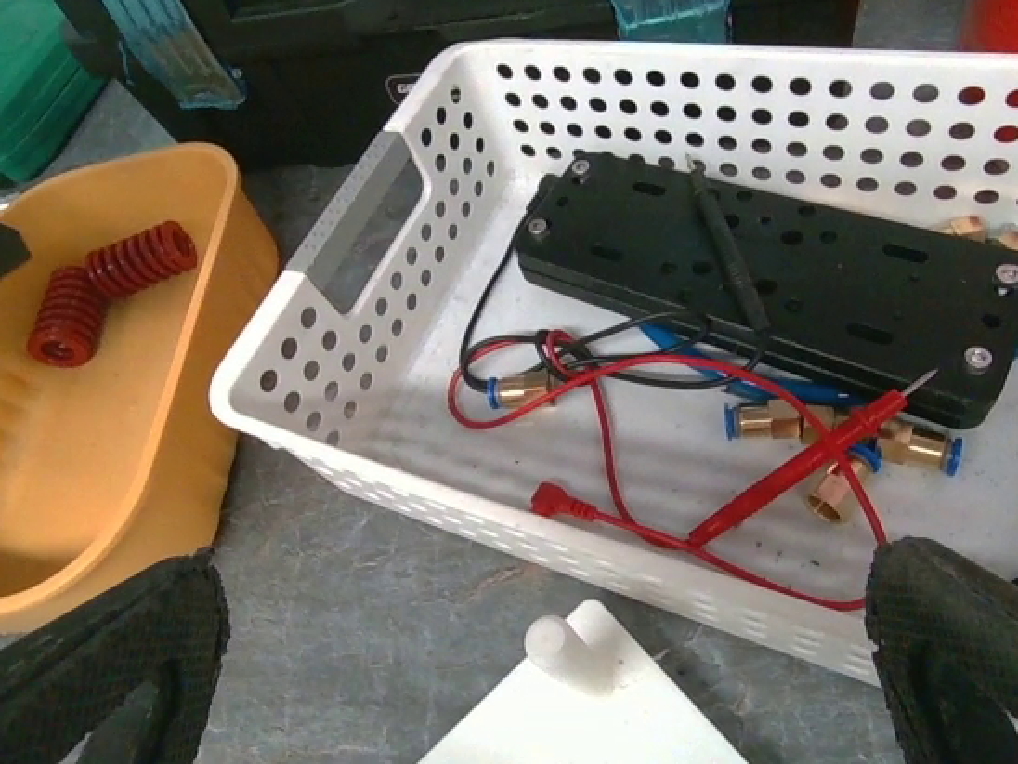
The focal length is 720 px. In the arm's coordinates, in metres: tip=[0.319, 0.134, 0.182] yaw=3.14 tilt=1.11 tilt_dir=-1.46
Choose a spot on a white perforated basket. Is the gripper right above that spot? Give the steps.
White perforated basket: at (922, 140)
Spot straight below the gripper: (647, 741)
Error right in the image ≈ 0.130 m
Error up in the image ≈ 0.194 m
Image right, in the arm's axes = (cos(yaw), sin(yaw)) = (cos(3.14), sin(3.14)) = (-1.000, 0.002)
Image up, in the arm's axes = (-sin(yaw), cos(yaw)) = (-0.002, -1.000)
Move = error right × image right + error up × image up = 0.130 × (-1.000, 0.002) + 0.194 × (-0.002, -1.000) = (-0.130, -0.194) m
New position = tip + move = (0.319, 0.134) + (-0.130, -0.194) = (0.189, -0.060) m
Distance to move = √((-0.130)² + (-0.194)²) = 0.234 m
Lined up (within 0.02 m)? 0.234 ≥ 0.02, so no
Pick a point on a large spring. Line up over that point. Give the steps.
Large spring: at (125, 266)
Spot straight below the gripper: (647, 741)
Error right in the image ≈ -0.262 m
Error up in the image ≈ 0.235 m
Image right, in the arm's axes = (cos(yaw), sin(yaw)) = (cos(3.14), sin(3.14)) = (-1.000, 0.002)
Image up, in the arm's axes = (-sin(yaw), cos(yaw)) = (-0.002, -1.000)
Move = error right × image right + error up × image up = -0.262 × (-1.000, 0.002) + 0.235 × (-0.002, -1.000) = (0.262, -0.236) m
New position = tip + move = (0.319, 0.134) + (0.262, -0.236) = (0.581, -0.102) m
Distance to move = √(0.262² + (-0.236)²) = 0.353 m
Lined up already (within 0.02 m)? 0.353 ≥ 0.02, so no
